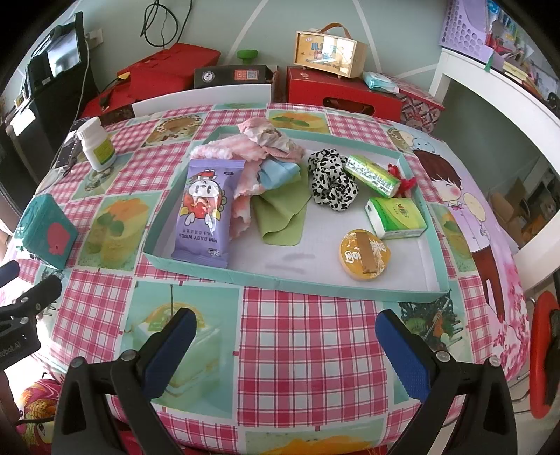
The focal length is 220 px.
Judging by eye, the purple baby wipes pack at (205, 214) is 17.9 cm from the camera.
The distance from the camera to the leopard scrunchie at (332, 182) comes out to 23.3 cm.
Between the green tissue pack at (397, 217) and the shallow teal tray at (294, 284), the object deeper in the scene is the green tissue pack.
